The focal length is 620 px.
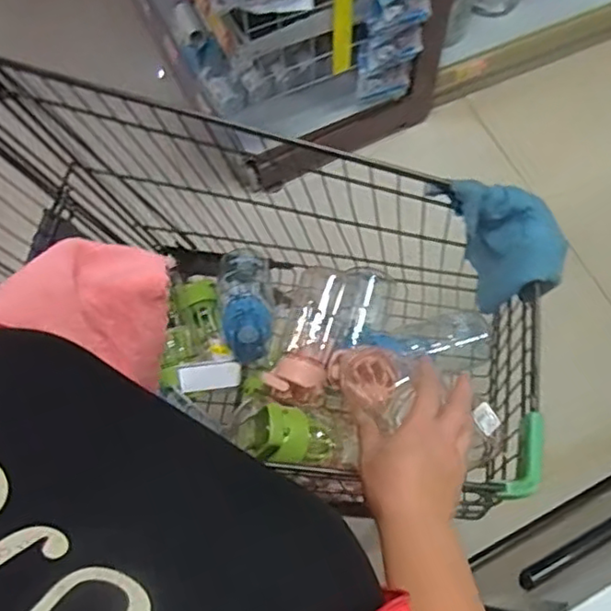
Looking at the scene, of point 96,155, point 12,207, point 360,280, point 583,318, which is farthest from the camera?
point 583,318

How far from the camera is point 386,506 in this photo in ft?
1.51

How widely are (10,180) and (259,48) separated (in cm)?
70.0

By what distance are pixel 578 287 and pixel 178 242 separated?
78.7 centimetres

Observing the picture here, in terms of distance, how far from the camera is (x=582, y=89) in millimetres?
1868

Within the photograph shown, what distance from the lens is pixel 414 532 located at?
1.445ft

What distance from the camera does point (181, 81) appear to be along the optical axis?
5.544 feet

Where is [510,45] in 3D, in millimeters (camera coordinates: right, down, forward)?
(575, -730, 1751)

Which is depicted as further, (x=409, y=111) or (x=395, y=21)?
(x=409, y=111)

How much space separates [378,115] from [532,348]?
1.15 m

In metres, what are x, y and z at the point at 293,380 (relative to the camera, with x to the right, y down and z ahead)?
(-0.015, 0.100, 0.830)

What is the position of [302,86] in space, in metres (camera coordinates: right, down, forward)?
(-0.008, -0.535, 1.521)

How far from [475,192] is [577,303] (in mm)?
642

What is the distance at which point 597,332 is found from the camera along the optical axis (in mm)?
1270

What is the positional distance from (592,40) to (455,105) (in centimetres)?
53.9

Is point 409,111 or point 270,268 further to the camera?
point 409,111

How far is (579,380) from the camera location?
1307mm

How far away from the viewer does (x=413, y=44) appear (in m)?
1.40

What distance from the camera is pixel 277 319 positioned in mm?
989

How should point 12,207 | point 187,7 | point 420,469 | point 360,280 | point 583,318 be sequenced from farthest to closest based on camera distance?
point 187,7
point 583,318
point 360,280
point 12,207
point 420,469

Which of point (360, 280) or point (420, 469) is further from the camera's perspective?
point (360, 280)

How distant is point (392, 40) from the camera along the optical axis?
1.36 metres

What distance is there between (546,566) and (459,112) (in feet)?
4.42
